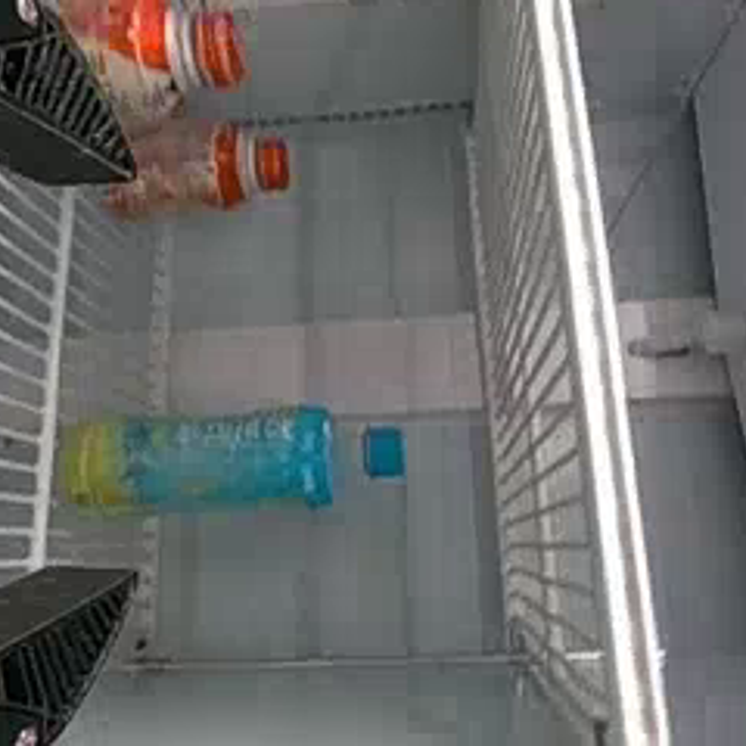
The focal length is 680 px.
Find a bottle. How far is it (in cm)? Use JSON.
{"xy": [206, 163], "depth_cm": 45.8}
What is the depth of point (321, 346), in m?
0.579
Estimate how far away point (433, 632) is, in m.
0.529
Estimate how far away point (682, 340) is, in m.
0.533
